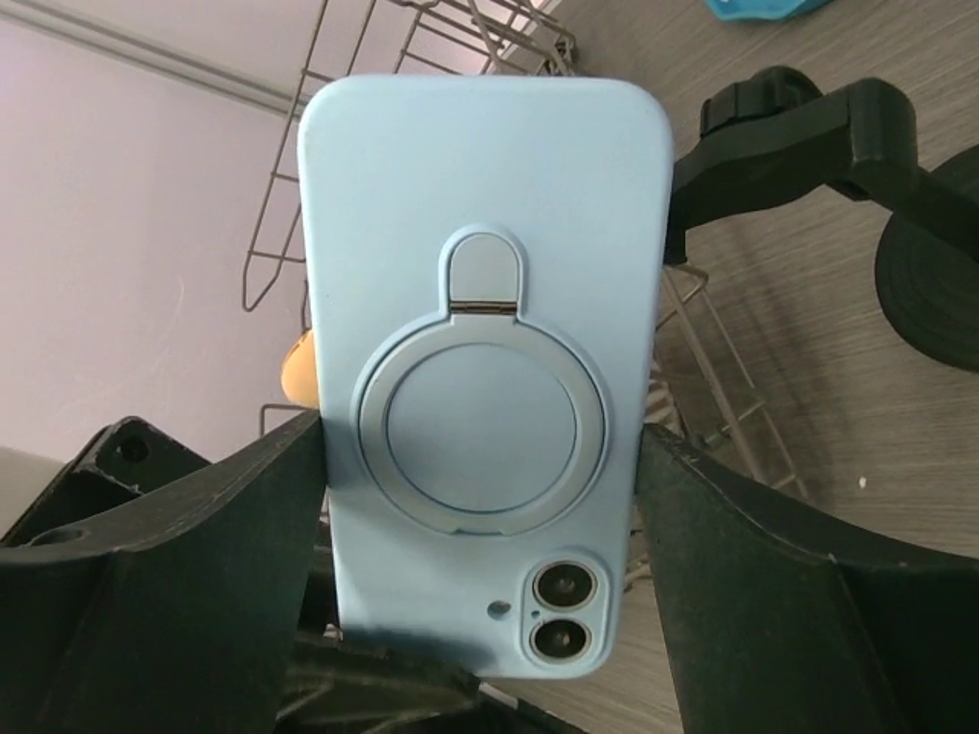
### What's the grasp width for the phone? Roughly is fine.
74 millimeters

